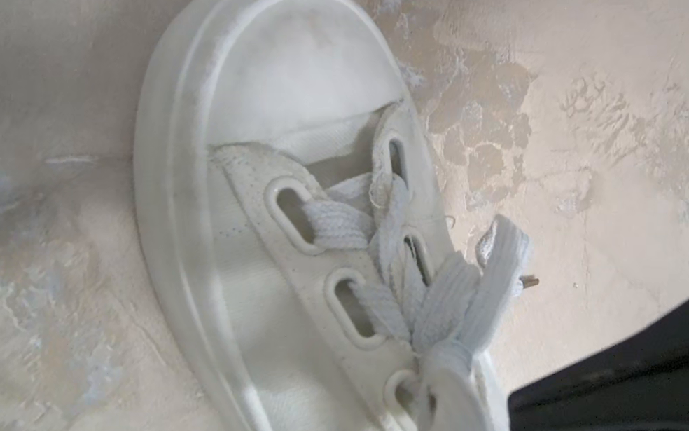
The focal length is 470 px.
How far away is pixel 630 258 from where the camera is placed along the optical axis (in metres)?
0.298

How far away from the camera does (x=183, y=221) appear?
5.39 inches

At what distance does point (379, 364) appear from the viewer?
0.132 meters

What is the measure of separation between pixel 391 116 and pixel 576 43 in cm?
19.8

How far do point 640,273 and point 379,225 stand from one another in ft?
0.843

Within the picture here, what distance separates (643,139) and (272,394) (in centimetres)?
31.4

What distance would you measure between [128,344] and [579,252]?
241 mm

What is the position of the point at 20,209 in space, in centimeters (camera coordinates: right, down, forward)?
(-9.3, -0.1, 16.3)

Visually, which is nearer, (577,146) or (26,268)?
(26,268)

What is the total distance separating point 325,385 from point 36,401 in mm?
88

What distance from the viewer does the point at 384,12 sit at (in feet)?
0.729

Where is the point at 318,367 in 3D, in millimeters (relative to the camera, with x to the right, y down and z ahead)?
(-6, 40, 138)

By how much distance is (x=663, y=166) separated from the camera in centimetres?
32.5

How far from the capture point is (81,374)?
16.6 centimetres

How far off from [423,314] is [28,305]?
11.8cm

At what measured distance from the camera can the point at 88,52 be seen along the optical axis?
6.81 inches

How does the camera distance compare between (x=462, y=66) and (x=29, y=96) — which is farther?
(x=462, y=66)

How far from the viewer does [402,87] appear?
17.0 cm

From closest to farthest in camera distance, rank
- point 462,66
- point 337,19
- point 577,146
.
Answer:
point 337,19 < point 462,66 < point 577,146

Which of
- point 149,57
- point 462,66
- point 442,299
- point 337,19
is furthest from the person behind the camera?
point 462,66

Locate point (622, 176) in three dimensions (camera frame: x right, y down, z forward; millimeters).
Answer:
(195, -26, 299)

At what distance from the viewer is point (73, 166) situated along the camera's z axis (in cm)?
16.9
